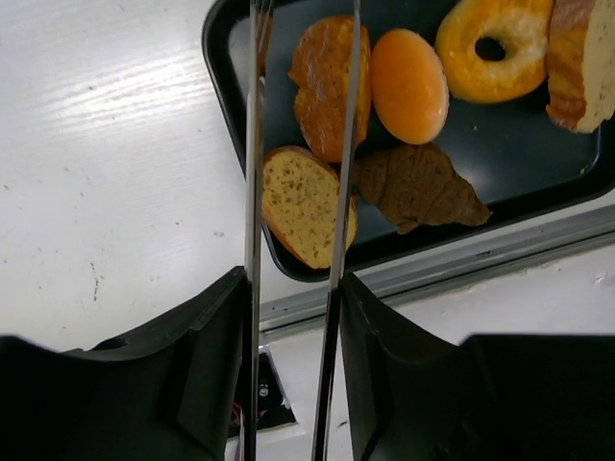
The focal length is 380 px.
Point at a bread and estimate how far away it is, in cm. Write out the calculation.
Pixel: (300, 184)
Edges: (296, 256), (302, 149)
Span in pixels = sqrt((302 - 296)**2 + (256 - 149)**2) = 107 px
Physical span ~ 8.8 cm
Distance = focal length * physical span / span in pixels = 380 * 8.8 / 107 = 31.3 cm
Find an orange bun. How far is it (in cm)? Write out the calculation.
Pixel: (408, 81)
Edges: (405, 30), (413, 143)
Span in pixels = sqrt((413 - 405)**2 + (143 - 30)**2) = 113 px
Physical span ~ 8.0 cm
Distance = focal length * physical span / span in pixels = 380 * 8.0 / 113 = 26.9 cm
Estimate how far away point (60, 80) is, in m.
0.280
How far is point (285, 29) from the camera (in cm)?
28.6
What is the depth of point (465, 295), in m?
0.394
